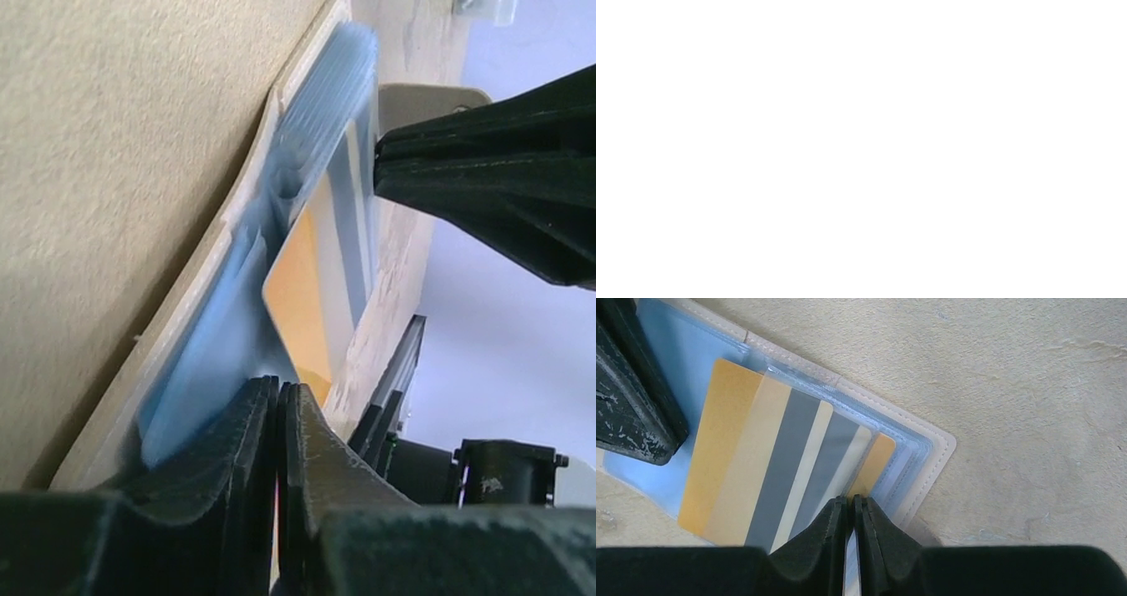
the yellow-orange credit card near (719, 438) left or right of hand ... left
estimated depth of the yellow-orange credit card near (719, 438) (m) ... 0.154
